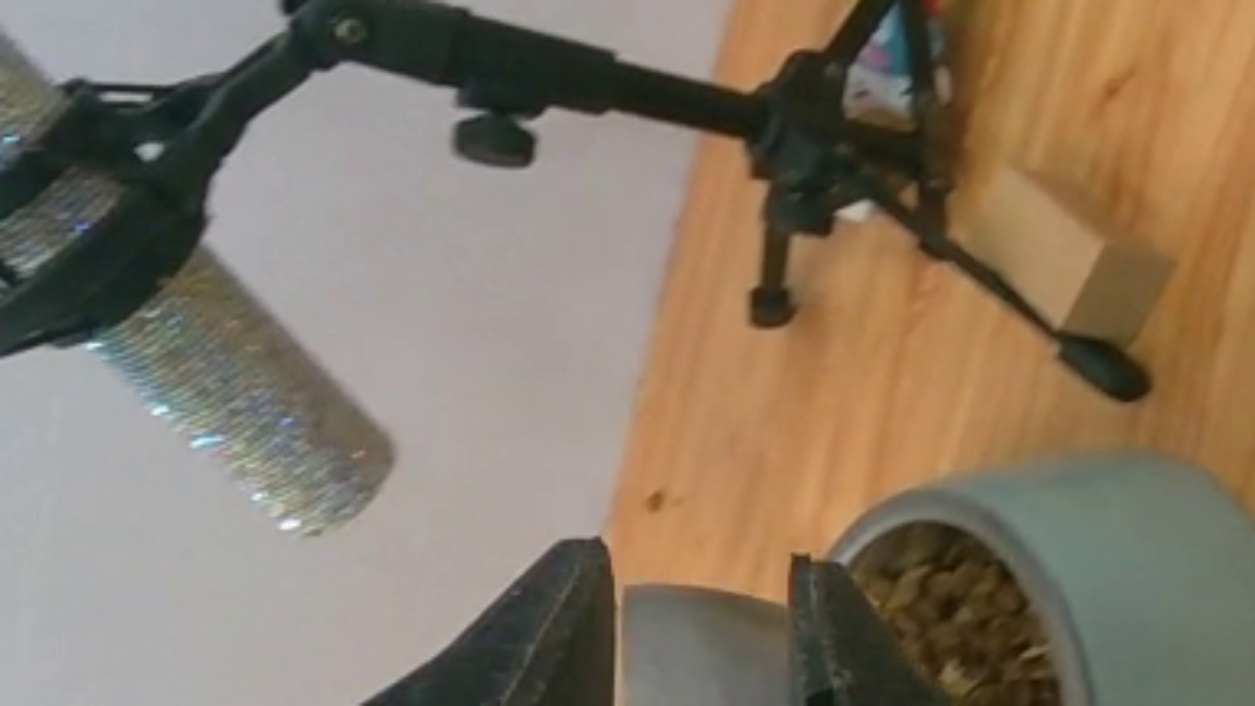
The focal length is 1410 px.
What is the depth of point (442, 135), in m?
0.572
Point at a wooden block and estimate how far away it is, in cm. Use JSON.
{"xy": [1089, 272], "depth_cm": 34.0}
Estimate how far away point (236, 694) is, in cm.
60.5
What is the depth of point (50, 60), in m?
0.505
